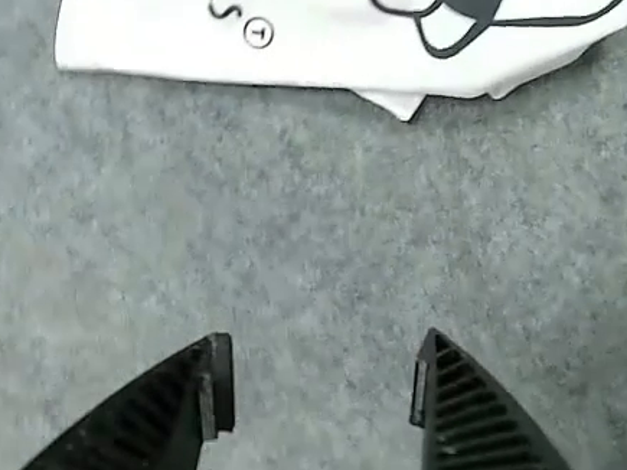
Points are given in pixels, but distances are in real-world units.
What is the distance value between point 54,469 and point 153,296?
0.172 metres

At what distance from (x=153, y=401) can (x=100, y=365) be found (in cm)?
16.6

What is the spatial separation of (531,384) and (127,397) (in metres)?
0.191

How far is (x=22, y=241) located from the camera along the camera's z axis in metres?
0.258

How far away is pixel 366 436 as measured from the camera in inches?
10.21

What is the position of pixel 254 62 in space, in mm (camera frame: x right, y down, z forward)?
(-23, -66, 251)

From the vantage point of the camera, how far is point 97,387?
26.1 centimetres

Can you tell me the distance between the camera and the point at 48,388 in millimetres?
261

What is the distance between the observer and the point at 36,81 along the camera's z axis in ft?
0.834

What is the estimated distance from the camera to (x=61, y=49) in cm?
25.2

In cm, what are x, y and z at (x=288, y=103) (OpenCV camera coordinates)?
(-0.9, -5.1, 25.3)

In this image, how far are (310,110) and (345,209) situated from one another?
0.133 feet

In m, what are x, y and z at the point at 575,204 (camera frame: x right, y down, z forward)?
(0.097, -0.011, 0.254)

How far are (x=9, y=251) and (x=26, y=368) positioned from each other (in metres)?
0.048

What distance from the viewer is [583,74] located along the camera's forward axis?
0.253 meters

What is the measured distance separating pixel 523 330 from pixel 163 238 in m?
0.143

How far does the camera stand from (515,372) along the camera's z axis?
10.11 inches

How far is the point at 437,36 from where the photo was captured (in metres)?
0.250
